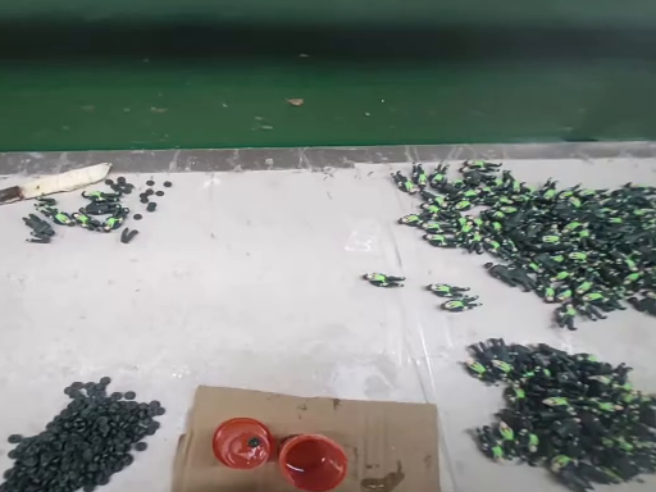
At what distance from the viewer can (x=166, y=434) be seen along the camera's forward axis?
0.728 feet

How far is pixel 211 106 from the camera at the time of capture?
0.39 meters

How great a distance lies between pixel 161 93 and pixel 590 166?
0.42m

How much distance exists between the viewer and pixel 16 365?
8.50 inches

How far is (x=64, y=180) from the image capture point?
0.29m

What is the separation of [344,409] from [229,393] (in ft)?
0.26

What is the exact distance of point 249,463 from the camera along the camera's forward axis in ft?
0.66

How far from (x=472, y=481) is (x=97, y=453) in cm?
23.9

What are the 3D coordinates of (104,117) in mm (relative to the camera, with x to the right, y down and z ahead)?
(-208, -159, 352)

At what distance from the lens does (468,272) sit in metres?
0.35

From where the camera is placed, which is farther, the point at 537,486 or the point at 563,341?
the point at 563,341

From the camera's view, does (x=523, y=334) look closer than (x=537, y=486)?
No

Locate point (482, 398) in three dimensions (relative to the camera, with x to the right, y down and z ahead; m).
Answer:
(0.105, 0.143, 0.297)

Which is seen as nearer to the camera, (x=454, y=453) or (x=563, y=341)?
(x=454, y=453)

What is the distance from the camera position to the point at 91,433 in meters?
0.20

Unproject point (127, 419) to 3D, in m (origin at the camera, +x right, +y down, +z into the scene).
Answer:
(-0.125, 0.145, 0.216)

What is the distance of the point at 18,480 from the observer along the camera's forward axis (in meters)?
0.18

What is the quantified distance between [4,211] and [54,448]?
0.23 m

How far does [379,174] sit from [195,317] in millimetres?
235

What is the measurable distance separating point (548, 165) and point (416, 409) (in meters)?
0.32

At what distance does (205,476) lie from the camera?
8.43 inches
